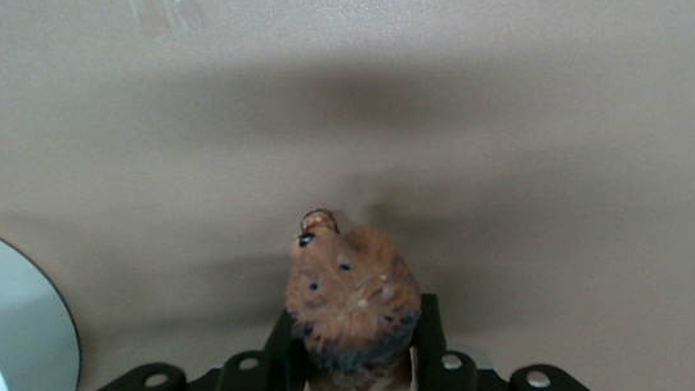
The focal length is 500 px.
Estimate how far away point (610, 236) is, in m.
0.203
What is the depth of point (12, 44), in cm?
17.7
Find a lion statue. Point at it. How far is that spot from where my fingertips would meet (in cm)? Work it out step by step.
Where the fingertips would meet: at (361, 323), depth ~ 16.4 cm
Lion statue: at (353, 290), depth ~ 12.4 cm
Ahead = object depth - fingertip depth = 12.4 - 16.4 = -4.0 cm
Right of the fingertips ~ 0.1 cm
Down from the fingertips ~ -2.4 cm
Straight-line distance = sqrt(ahead**2 + right**2 + down**2) = sqrt((-4.0)**2 + 0.1**2 + (-2.4)**2) = 4.7 cm
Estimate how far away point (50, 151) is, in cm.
18.5
